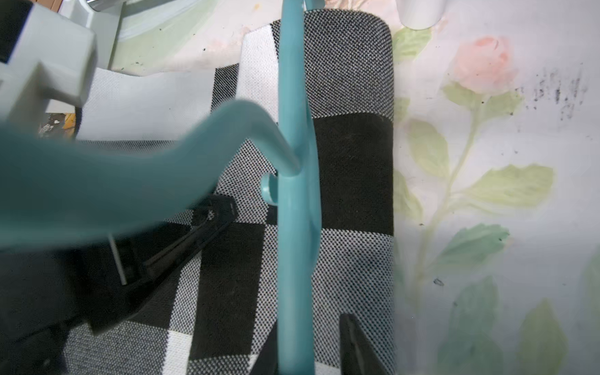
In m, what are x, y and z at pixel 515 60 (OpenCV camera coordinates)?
(0.165, -0.091, 0.172)

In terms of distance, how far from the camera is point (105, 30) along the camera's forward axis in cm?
30.0

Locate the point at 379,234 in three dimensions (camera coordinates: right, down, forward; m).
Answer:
(0.049, 0.027, 0.140)

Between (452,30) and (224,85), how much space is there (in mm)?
204

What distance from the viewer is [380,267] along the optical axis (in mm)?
135

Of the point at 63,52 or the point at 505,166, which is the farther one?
the point at 505,166

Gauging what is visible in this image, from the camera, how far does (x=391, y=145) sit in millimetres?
158

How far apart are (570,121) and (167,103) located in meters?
0.34

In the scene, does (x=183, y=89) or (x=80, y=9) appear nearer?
(x=183, y=89)

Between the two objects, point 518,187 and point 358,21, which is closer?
point 518,187

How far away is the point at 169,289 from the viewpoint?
0.607ft

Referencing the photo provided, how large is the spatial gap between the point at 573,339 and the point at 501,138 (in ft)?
0.39

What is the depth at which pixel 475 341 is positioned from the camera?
0.13m

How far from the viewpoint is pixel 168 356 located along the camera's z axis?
0.17 metres

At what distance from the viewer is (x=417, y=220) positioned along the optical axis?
6.26 inches

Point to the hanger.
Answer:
[295,250]

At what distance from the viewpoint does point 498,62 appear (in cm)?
17.5

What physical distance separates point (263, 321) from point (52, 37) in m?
0.17
